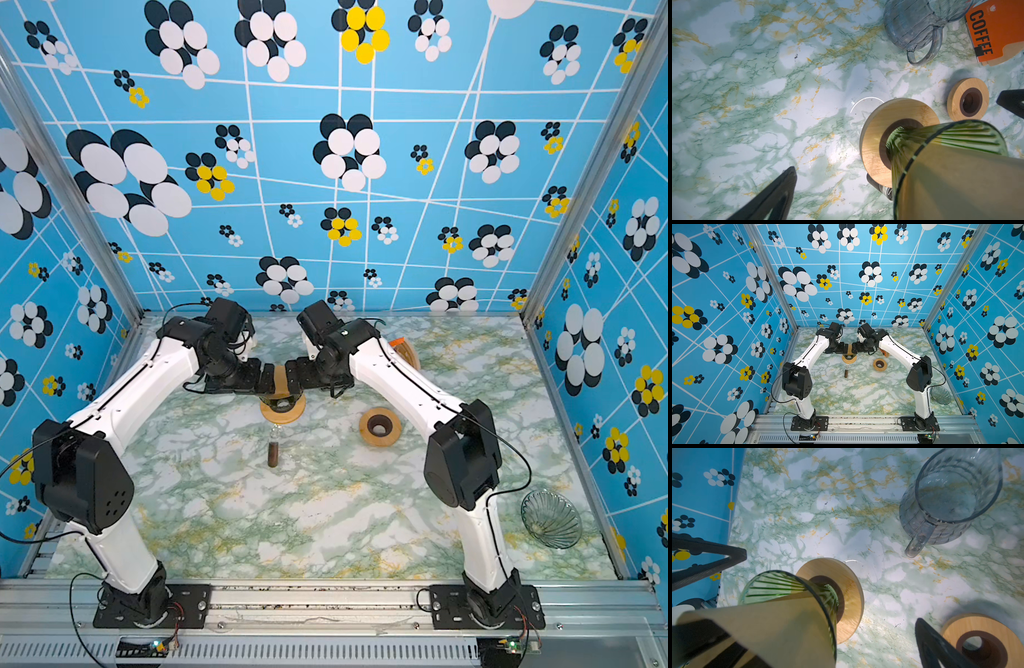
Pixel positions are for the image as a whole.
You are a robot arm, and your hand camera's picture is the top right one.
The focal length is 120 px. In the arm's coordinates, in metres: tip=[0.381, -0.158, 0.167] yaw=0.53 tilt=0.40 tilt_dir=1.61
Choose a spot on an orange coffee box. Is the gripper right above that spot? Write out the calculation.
Orange coffee box: at (992, 28)
Going straight down, the gripper lands at: (838, 119)
Gap right in the image ~ 0.293 m
Gap up in the image ~ 0.164 m
Image right, in the arm's axes = (cos(yaw), sin(yaw)) = (cos(0.53), sin(0.53)) = (0.863, 0.506)
Image up, in the arm's axes = (-sin(yaw), cos(yaw)) = (-0.506, 0.863)
Move = gap right * image right + gap up * image up = 0.293 * (0.863, 0.506) + 0.164 * (-0.506, 0.863) = (0.170, 0.290) m
New position = tip + move = (0.381, -0.158) + (0.170, 0.290) = (0.551, 0.132) m
Distance to move = sqrt(0.170**2 + 0.290**2) = 0.336 m
Lined up (within 0.02 m)? 0.336 >= 0.02, so no
